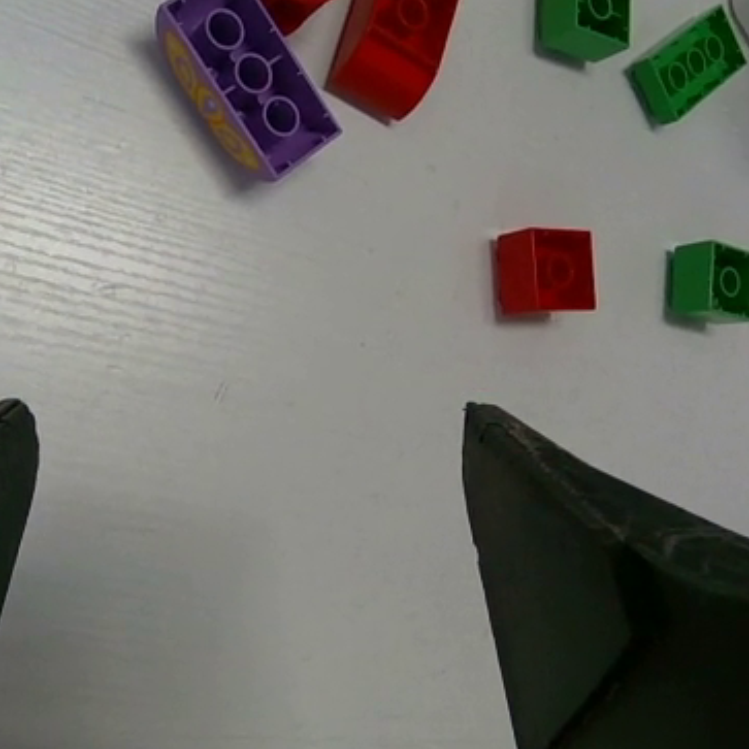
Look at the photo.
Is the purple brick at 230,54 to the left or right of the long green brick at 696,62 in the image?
left

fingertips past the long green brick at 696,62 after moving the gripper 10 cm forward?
no

